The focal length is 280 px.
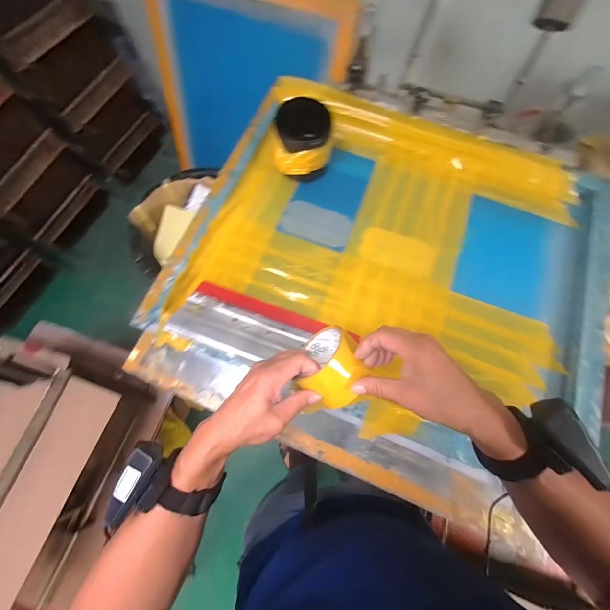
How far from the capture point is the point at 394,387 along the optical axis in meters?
0.29

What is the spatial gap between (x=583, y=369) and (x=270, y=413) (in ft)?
1.94

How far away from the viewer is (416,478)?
487 millimetres

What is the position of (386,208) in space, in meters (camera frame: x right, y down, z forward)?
(0.187, -0.223, 0.641)

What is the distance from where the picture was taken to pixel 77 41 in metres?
1.26

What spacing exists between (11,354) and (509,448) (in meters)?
0.94

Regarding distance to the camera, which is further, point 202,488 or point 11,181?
point 11,181

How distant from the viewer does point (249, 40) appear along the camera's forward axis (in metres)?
1.13

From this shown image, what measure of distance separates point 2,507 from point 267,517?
0.53m

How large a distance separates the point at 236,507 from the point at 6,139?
1741 mm

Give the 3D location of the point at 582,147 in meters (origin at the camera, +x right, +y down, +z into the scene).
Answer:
(0.720, -0.410, 0.722)

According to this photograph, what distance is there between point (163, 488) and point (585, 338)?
724 millimetres

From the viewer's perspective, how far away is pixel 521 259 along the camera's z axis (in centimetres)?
64.3

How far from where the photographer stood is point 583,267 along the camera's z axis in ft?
1.88

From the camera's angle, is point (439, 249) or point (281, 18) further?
point (281, 18)

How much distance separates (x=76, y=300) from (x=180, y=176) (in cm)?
119.8

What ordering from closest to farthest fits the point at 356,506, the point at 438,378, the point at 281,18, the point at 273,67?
1. the point at 438,378
2. the point at 356,506
3. the point at 281,18
4. the point at 273,67

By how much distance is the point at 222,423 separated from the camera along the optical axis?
286mm

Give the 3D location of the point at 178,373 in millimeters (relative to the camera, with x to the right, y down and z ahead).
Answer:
(-246, 133, 542)

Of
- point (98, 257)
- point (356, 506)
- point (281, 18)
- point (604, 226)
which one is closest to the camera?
point (356, 506)

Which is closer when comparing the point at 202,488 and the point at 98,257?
the point at 202,488

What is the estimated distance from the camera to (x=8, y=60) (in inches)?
41.28

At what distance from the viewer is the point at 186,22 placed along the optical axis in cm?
110.0
